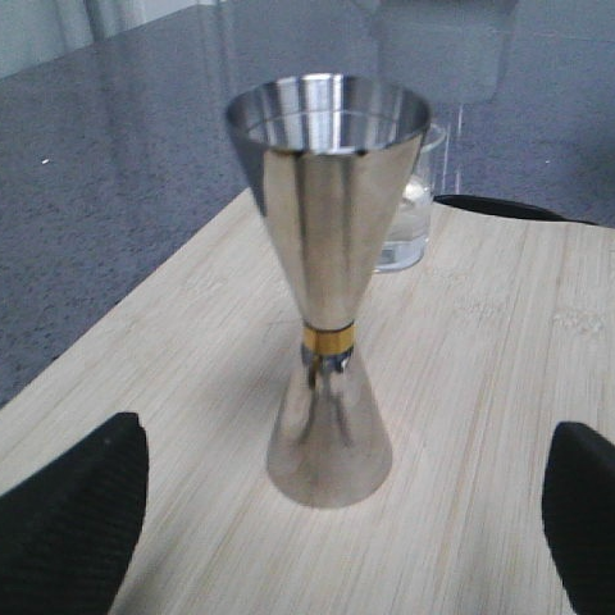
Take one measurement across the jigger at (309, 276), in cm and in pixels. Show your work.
True size ≈ 12.3 cm
Opposite edges: (285, 494), (332, 75)
Size in the image = √((332 − 285)² + (494 − 75)²) = 422 px
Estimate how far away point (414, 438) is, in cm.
21.4
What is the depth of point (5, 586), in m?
0.067
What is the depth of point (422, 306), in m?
0.274
